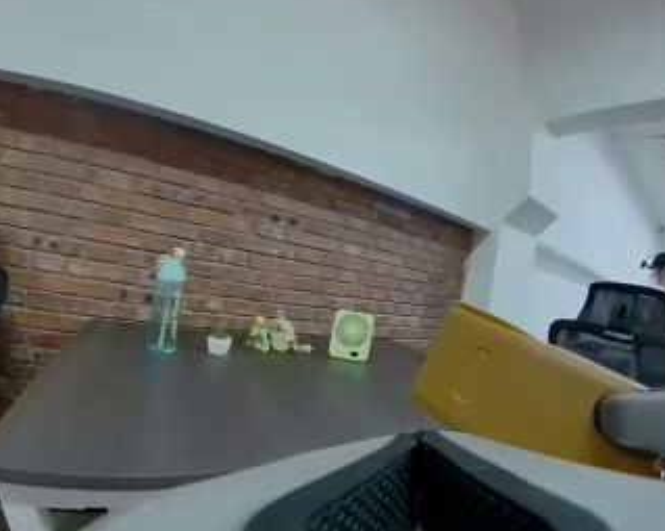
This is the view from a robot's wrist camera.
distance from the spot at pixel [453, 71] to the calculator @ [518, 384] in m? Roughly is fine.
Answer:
A straight line from the spot at pixel [453, 71] to the calculator @ [518, 384] would be 1.7 m long.
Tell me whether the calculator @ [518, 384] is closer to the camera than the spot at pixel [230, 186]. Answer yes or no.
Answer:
yes
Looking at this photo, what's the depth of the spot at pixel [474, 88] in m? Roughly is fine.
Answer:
The distance between the lens and the spot at pixel [474, 88] is 1.5 m.
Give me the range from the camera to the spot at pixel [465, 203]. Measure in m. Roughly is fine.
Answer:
Looking through the camera, the spot at pixel [465, 203] is about 1.5 m away.
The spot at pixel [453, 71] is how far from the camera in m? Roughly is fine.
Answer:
The depth at the spot at pixel [453, 71] is 1.4 m.
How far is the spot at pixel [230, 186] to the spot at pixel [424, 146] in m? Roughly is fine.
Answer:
Going straight from the spot at pixel [230, 186] to the spot at pixel [424, 146] covers 0.8 m.
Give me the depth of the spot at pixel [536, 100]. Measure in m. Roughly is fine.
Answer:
The range from the camera to the spot at pixel [536, 100] is 1.5 m.
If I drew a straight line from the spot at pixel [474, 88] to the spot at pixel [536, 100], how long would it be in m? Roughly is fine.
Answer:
In the real scene, the spot at pixel [474, 88] and the spot at pixel [536, 100] are separated by 0.5 m, point to point.
